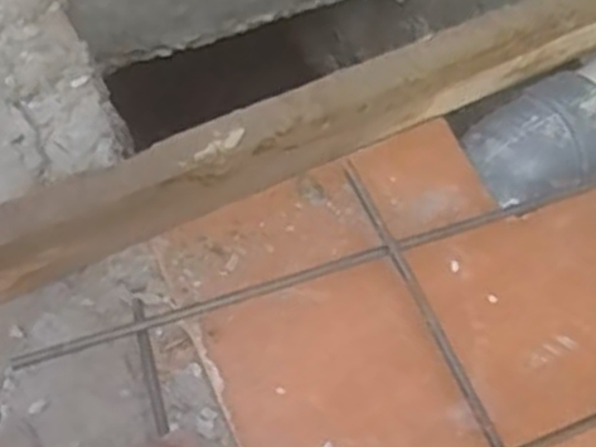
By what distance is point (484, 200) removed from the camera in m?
0.658

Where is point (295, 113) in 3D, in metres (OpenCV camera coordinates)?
(-0.002, -0.072, 0.576)

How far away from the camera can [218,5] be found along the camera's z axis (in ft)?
2.902

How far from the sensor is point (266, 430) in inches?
22.53

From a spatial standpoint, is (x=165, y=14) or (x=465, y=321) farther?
(x=165, y=14)

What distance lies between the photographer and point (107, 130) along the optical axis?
689 millimetres

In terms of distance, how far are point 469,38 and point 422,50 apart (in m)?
0.033

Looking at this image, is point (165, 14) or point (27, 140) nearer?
point (27, 140)

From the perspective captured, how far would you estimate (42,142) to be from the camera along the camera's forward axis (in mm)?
672

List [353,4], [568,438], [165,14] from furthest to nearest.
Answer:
[353,4] > [165,14] > [568,438]

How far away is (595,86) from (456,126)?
0.105 metres

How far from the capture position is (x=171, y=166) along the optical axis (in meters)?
0.550

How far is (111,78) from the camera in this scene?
887mm

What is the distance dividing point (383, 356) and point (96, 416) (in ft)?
0.641

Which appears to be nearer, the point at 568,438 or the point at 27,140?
the point at 568,438

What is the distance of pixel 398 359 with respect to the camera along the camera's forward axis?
23.50 inches

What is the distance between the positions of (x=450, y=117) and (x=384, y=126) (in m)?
0.067

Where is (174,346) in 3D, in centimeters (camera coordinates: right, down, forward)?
(-8.6, 8.6, 60.8)

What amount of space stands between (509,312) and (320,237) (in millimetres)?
142

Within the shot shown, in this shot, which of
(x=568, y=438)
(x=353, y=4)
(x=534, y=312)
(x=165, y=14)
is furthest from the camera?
(x=353, y=4)

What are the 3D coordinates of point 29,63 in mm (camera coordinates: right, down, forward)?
(-219, -130, 700)

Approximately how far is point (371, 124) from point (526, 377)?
205 millimetres

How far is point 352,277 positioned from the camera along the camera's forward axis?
622mm
